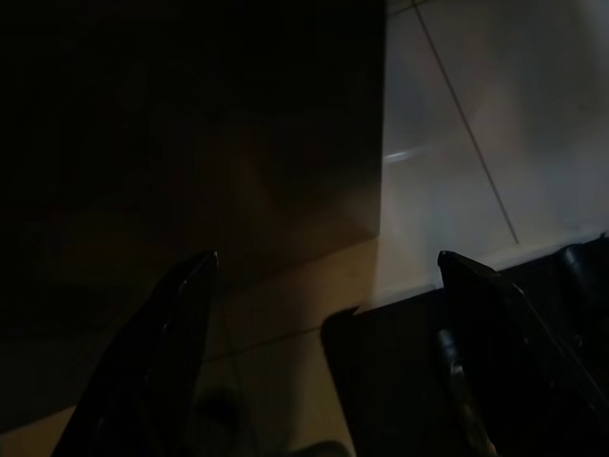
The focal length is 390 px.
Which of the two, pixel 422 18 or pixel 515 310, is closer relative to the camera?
pixel 515 310

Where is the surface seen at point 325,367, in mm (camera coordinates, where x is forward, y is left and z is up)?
(665, -36, -244)

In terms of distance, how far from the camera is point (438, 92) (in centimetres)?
73.2

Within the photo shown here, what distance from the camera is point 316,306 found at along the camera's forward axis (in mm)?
679

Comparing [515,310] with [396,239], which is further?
[396,239]

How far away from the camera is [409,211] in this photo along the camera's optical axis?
687mm

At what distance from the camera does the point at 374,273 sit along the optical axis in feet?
2.224

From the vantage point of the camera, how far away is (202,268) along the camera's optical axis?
0.322 ft

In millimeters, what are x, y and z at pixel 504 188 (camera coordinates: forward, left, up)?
(677, -348, 63)

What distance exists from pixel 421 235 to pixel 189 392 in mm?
635

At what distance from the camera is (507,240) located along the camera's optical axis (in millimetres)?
657

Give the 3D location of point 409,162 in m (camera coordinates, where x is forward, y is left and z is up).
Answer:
(0.704, -0.189, 0.113)

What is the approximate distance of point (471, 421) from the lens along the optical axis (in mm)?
581

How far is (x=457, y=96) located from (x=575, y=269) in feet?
1.188

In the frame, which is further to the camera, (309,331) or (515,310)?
(309,331)

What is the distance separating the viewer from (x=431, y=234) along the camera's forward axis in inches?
26.60

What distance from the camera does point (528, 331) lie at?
7.2cm

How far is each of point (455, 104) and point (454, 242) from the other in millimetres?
262

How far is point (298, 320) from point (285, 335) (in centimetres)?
3.4

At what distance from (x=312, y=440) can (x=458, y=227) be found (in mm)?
439

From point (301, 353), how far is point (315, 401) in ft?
0.268
